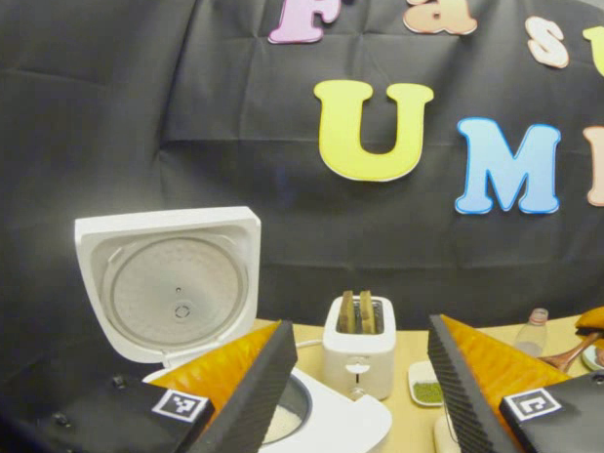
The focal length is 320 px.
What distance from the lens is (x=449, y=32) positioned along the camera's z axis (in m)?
0.735

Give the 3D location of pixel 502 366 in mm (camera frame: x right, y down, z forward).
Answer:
(70, 63, 88)

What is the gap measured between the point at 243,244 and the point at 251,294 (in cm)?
10.7

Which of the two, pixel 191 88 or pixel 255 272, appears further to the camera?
pixel 191 88

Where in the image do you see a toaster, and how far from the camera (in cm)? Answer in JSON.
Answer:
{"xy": [360, 346], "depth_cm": 52.0}

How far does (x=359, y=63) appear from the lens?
826 mm

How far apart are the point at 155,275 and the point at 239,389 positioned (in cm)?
32.0

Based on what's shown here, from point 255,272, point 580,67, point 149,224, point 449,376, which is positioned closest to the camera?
point 449,376

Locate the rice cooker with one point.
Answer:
(284, 429)

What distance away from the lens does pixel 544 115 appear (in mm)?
712

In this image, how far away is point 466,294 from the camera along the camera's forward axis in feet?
2.885

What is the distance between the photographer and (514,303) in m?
0.845

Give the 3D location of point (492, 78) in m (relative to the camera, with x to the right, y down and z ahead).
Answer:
(0.582, -0.521, 0.734)

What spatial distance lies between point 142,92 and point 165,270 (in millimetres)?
750

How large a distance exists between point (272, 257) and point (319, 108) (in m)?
0.539

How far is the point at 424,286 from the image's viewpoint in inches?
35.63

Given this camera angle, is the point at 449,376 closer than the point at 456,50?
Yes

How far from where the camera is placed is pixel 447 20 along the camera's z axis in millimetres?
725

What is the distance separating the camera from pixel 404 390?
0.574 metres
